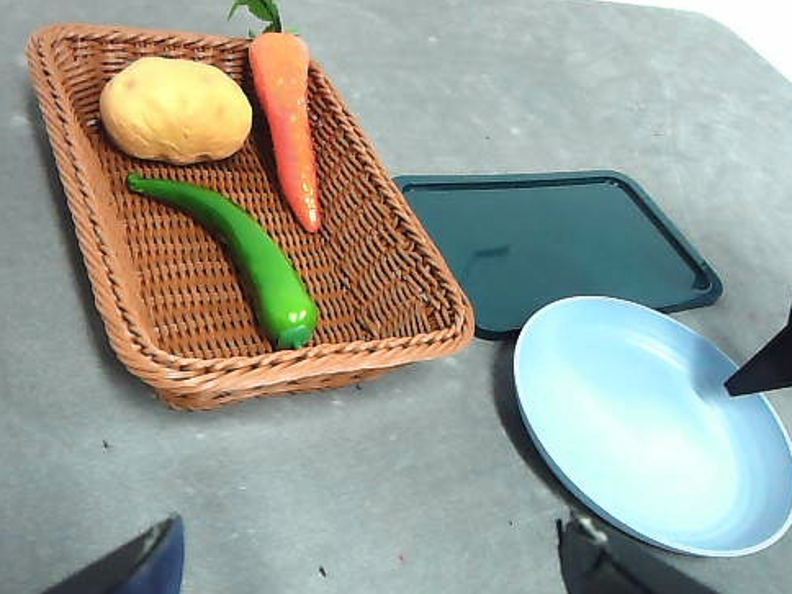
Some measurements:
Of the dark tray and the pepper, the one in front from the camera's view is the pepper.
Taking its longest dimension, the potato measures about 9.0 centimetres.
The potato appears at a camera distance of 45.2 centimetres.
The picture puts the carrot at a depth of 48.9 centimetres.
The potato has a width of 6.1 centimetres.
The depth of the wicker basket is 44.8 centimetres.
